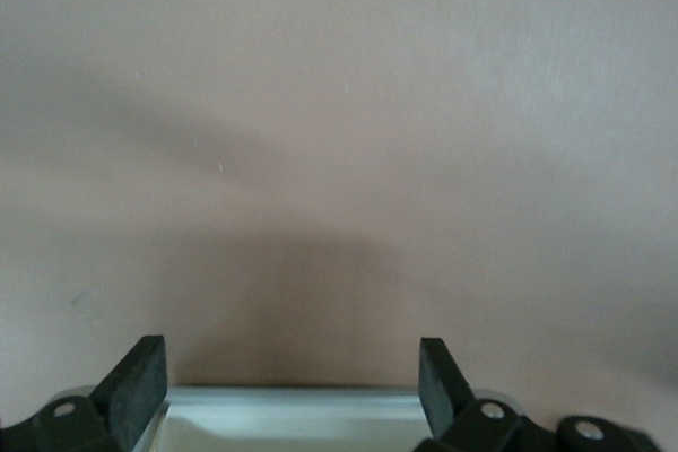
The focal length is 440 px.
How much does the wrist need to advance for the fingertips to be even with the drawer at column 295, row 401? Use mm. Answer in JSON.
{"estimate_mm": 219}
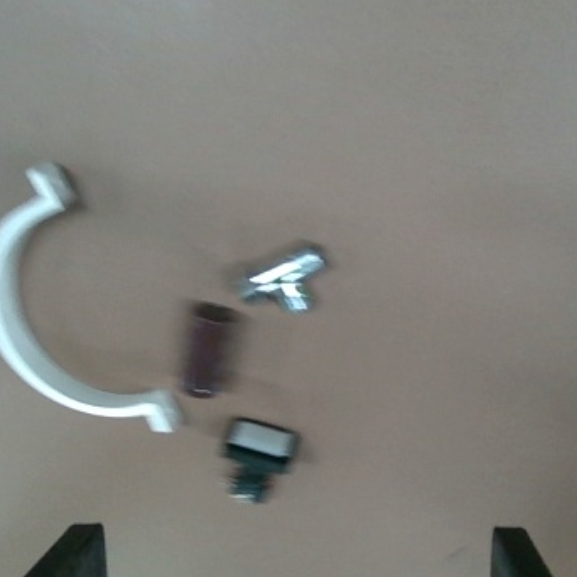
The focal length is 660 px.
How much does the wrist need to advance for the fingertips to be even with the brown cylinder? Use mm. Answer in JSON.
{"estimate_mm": 285}
